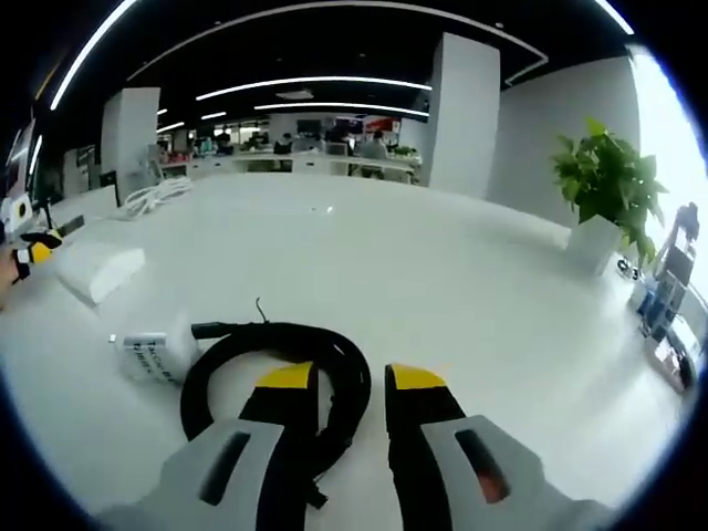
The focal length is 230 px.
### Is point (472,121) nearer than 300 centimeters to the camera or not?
Yes

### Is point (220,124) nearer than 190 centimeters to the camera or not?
No

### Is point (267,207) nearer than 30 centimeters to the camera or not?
No

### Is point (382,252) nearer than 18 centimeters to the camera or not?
No

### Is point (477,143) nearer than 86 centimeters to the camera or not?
No

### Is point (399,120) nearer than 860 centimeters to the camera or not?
Yes

